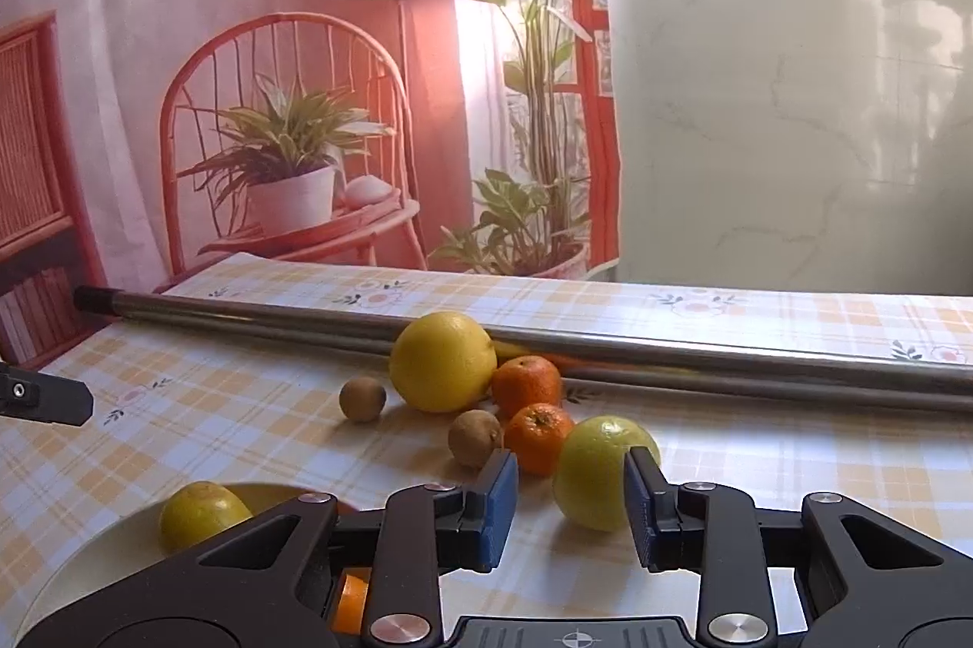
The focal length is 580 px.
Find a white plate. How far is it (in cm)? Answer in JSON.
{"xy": [128, 546], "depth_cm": 19.5}
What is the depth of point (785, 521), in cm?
8.7
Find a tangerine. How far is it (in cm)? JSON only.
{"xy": [534, 435], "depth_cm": 26.2}
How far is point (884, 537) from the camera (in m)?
0.07
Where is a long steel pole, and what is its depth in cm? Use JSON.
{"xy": [765, 373], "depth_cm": 29.8}
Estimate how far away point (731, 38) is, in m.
1.17
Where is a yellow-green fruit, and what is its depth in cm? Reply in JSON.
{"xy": [586, 477], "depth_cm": 22.3}
